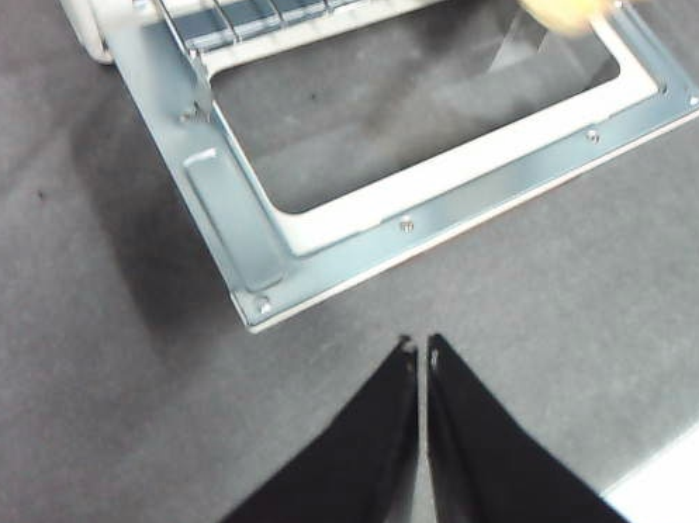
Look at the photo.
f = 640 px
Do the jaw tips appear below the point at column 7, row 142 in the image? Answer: yes
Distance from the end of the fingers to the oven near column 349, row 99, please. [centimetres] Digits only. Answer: 26.0
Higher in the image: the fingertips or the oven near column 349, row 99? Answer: the oven near column 349, row 99
